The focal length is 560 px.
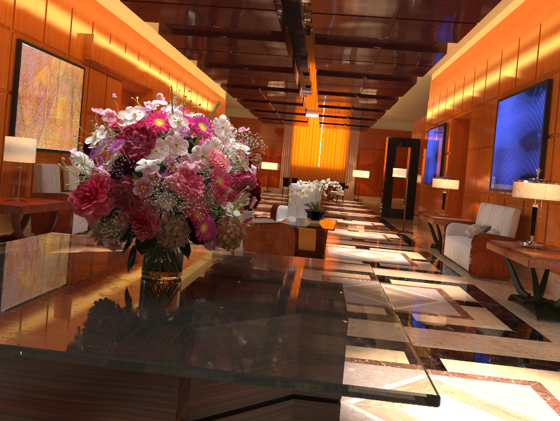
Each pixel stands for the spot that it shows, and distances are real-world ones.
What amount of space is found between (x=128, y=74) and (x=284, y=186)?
13.7 meters

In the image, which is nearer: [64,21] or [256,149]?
[64,21]

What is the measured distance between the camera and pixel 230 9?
7436mm

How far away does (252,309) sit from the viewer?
1.65 meters

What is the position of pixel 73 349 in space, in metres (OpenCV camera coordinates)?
(-0.43, 0.29, 1.18)

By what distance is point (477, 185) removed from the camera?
32.2ft

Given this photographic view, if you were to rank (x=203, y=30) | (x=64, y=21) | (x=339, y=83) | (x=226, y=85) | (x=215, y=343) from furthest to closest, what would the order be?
(x=226, y=85)
(x=339, y=83)
(x=203, y=30)
(x=64, y=21)
(x=215, y=343)

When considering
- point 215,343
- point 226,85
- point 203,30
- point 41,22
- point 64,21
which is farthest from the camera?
point 226,85

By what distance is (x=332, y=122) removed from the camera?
22147mm

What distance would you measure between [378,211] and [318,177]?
29.9 feet

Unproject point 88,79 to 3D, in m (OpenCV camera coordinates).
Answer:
(-3.32, -2.26, 9.51)

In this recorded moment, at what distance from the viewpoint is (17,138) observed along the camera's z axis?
617 cm

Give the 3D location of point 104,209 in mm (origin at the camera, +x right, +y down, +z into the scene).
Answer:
(-541, -2, 1711)

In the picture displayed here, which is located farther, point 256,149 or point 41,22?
point 256,149

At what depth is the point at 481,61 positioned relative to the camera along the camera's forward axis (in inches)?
403

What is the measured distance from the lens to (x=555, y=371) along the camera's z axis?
3.72 metres

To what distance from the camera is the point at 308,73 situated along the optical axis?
54.7 ft

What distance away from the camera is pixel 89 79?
954 cm

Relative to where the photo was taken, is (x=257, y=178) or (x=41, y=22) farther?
(x=257, y=178)

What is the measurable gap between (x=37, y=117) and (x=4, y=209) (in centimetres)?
241

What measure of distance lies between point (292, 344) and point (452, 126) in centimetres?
1168

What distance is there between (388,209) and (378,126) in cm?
1218

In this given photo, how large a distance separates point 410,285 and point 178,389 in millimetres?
5315
